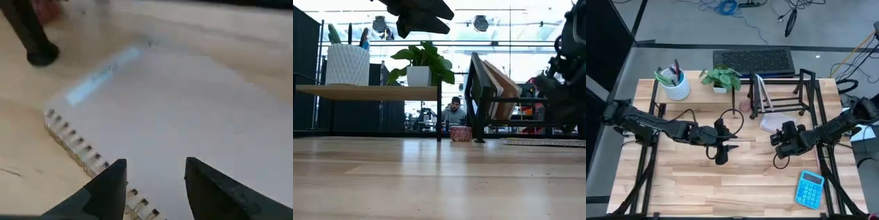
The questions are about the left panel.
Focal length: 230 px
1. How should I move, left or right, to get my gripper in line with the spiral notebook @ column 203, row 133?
right
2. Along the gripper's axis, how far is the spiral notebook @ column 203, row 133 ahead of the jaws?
2.2 in
